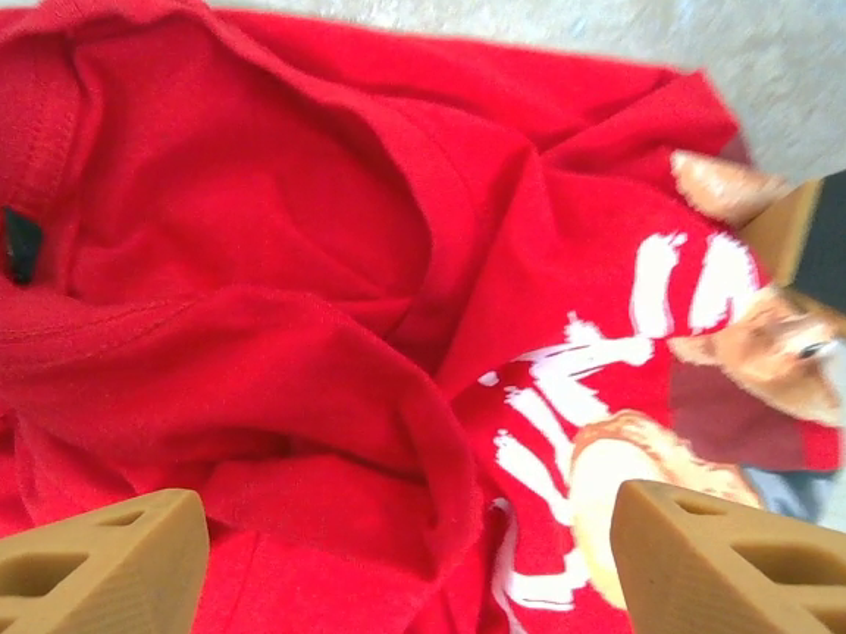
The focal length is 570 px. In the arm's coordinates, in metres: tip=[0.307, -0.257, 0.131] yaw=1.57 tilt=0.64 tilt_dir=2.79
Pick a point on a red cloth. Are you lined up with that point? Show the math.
Red cloth: pixel (312, 223)
Going straight down, the gripper lands at: (354, 467)
Error right in the picture ≈ -0.008 m
Error up in the picture ≈ 0.075 m
Picture right, in the arm's axes = (cos(yaw), sin(yaw)) = (cos(1.57), sin(1.57)) = (0.001, 1.000)
Picture up, in the arm's axes = (-sin(yaw), cos(yaw)) = (-1.000, 0.001)
Move = error right × picture right + error up × picture up = -0.008 × (0.001, 1.000) + 0.075 × (-1.000, 0.001) = (-0.075, -0.008) m
Target = tip + move = (0.307, -0.257) + (-0.075, -0.008) = (0.232, -0.265) m
Length of the move = √((-0.075)² + (-0.008)²) = 0.075 m
Lined up (within 0.02 m)? 0.075 ≥ 0.02, so no
